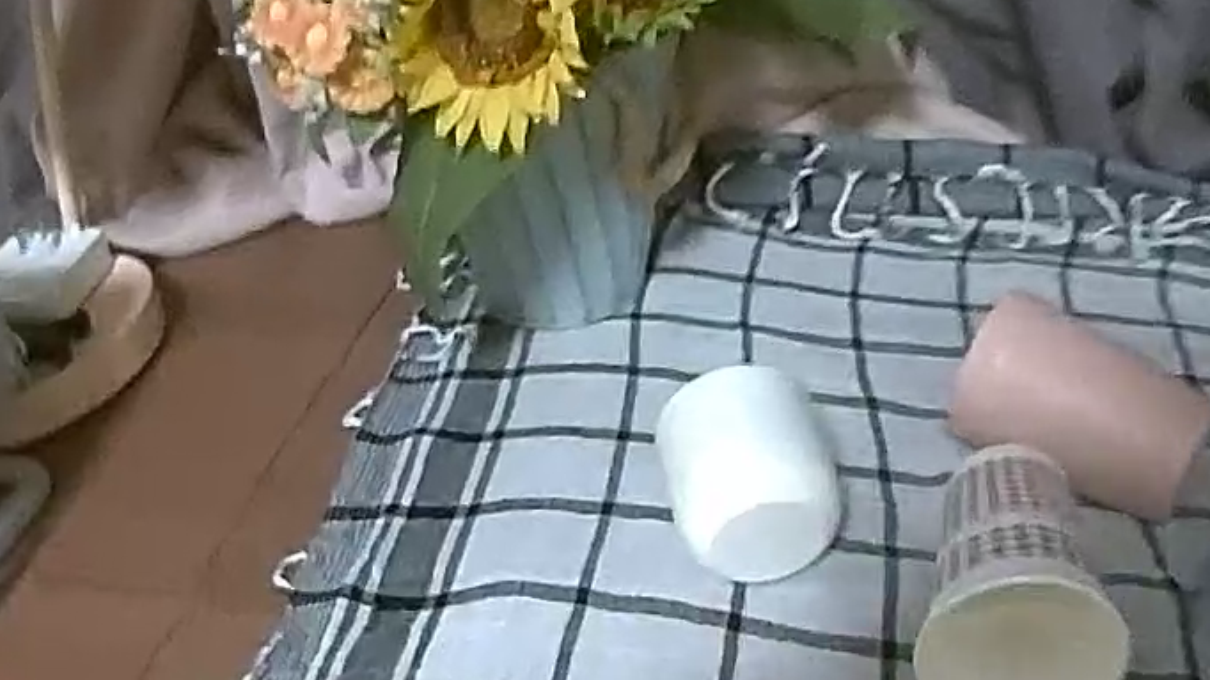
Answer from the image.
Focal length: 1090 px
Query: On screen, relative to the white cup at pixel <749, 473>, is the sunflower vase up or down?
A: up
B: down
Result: A
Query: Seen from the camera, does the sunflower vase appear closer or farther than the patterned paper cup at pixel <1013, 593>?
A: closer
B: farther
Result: B
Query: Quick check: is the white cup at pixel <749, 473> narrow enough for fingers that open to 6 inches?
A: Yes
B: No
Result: A
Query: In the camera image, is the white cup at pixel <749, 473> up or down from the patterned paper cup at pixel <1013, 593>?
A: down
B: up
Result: B
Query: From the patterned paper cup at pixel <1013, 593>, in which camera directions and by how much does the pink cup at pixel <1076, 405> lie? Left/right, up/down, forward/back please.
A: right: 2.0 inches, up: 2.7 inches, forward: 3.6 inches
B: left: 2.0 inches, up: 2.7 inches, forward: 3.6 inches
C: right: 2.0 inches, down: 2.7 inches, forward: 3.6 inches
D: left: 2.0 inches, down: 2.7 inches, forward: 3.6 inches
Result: A
